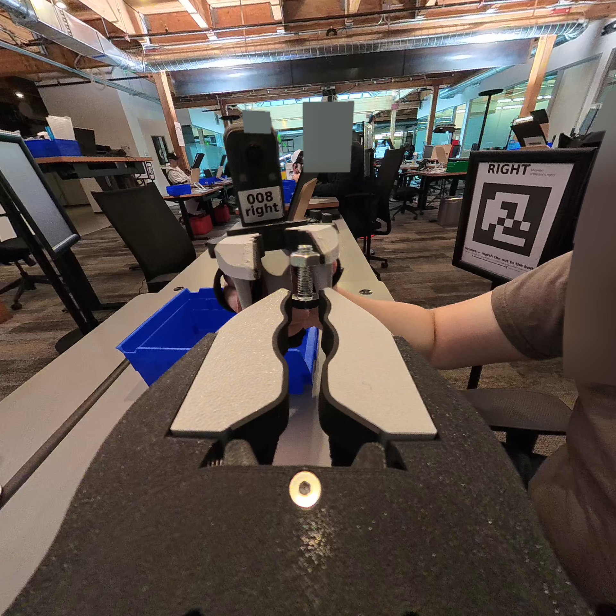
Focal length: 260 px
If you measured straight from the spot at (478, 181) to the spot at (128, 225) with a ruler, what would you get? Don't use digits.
One hundred forty centimetres
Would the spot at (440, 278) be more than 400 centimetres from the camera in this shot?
No
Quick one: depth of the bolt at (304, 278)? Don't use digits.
Twelve centimetres
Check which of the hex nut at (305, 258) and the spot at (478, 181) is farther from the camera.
The spot at (478, 181)
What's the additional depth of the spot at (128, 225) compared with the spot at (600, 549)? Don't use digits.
Ninety-six centimetres
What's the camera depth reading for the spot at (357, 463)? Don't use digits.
Six centimetres
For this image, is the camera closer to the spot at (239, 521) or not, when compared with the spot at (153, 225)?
Yes
